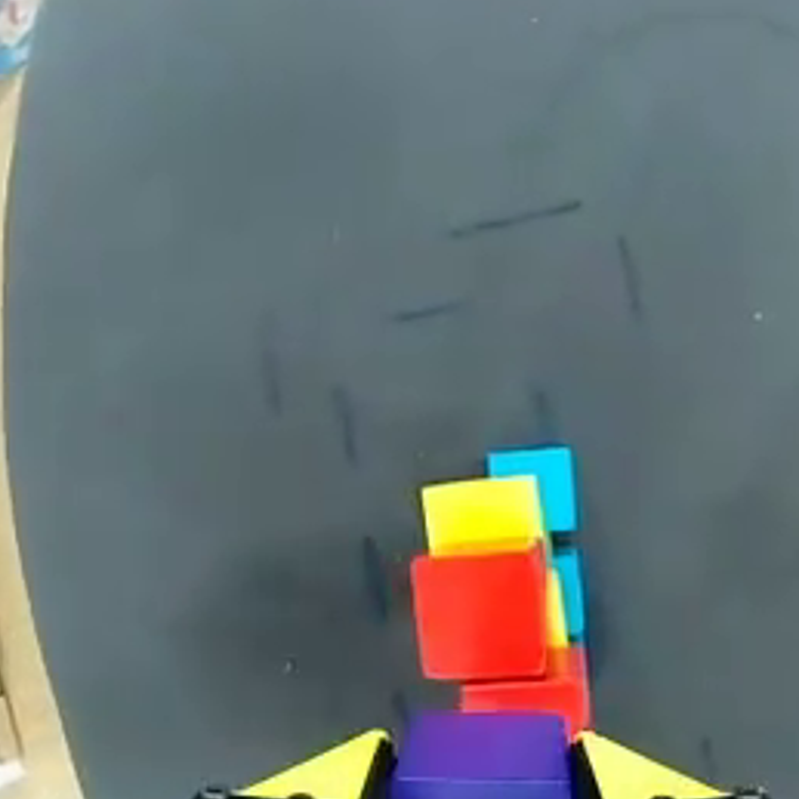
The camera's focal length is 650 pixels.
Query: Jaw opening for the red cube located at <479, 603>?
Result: approximately 3.0 centimetres
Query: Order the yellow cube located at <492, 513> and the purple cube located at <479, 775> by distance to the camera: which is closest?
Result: the purple cube
